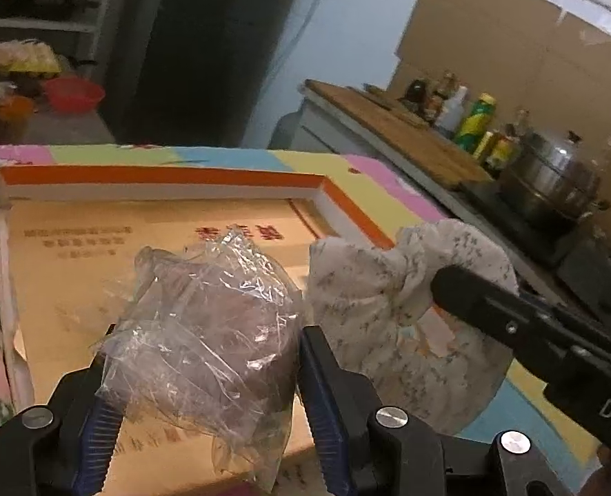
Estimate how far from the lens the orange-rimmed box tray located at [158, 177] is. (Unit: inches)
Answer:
Maybe 12.1 in.
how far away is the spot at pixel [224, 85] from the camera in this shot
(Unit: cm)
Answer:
Roughly 204.4 cm from the viewpoint.
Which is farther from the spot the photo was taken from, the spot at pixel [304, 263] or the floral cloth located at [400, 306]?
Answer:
I'd go with the spot at pixel [304, 263].
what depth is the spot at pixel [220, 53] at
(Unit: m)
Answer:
Maybe 1.889 m.
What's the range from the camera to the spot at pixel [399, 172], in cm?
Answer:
The spot at pixel [399, 172] sits about 108.0 cm away.
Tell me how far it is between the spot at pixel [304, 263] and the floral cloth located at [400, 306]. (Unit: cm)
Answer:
It's about 17.4 cm.
